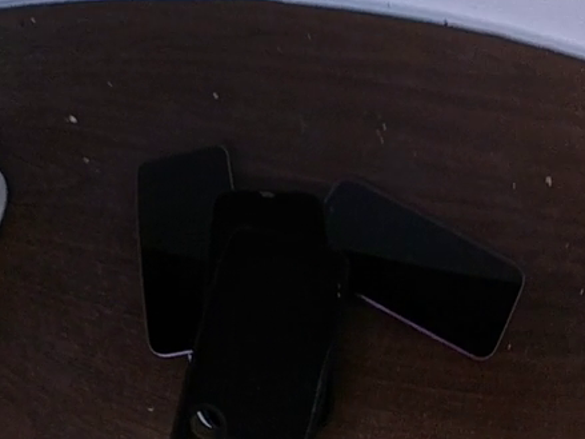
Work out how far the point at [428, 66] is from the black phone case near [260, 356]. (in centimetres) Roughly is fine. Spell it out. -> twenty-eight centimetres
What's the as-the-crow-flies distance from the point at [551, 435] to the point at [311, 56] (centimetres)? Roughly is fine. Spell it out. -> thirty-five centimetres
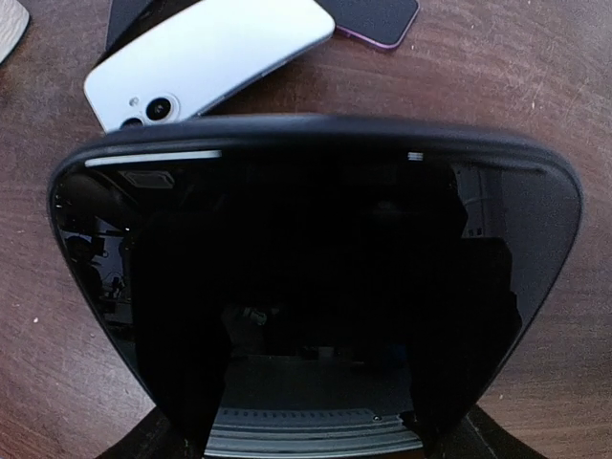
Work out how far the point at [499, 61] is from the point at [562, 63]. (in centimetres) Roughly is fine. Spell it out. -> nine centimetres
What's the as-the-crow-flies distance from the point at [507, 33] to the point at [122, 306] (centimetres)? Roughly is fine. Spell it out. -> thirty-three centimetres
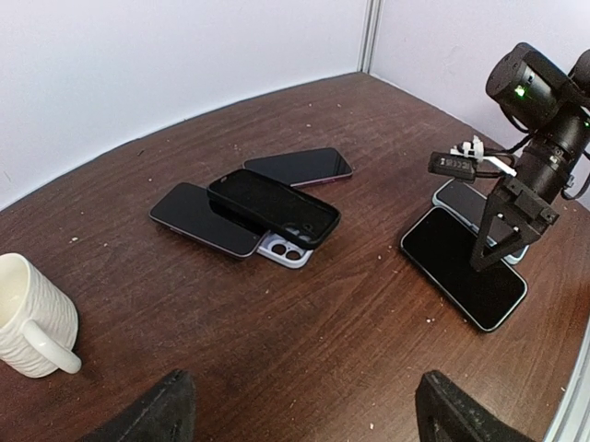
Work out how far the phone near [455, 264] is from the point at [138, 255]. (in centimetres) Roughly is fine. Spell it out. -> thirty-six centimetres
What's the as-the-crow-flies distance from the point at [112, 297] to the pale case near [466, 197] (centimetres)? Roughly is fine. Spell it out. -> forty-seven centimetres
